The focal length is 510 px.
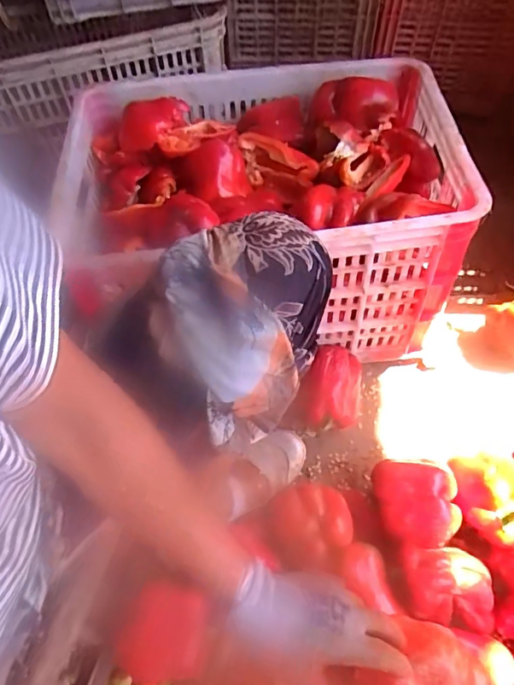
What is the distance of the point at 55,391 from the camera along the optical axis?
1.188 ft

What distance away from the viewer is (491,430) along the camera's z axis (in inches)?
34.12

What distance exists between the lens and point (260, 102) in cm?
80.3

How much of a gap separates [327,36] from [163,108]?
51.0 centimetres

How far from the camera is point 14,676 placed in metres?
0.466

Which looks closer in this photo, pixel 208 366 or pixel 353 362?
pixel 208 366

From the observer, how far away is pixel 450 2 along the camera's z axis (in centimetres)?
95.8

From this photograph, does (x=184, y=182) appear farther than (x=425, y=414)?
No

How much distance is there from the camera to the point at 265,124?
2.525 feet

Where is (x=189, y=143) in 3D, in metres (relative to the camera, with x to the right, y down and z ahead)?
(-0.095, -0.280, 0.718)

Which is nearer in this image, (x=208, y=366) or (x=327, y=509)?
(x=208, y=366)

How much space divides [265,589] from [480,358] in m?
0.590

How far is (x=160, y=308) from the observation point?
433 mm

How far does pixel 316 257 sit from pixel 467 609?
1.414 ft

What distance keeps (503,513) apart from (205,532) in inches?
14.64

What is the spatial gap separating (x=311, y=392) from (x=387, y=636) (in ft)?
1.082

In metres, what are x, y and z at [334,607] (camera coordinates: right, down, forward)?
(0.064, 0.221, 0.426)

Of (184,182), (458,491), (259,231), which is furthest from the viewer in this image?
(184,182)

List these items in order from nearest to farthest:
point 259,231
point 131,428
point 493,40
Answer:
point 131,428
point 259,231
point 493,40

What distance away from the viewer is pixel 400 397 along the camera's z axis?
0.949 metres

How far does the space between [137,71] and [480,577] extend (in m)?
0.909

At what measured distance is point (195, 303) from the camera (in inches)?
16.50

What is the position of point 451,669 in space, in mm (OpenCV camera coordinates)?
(175, 295, 461)
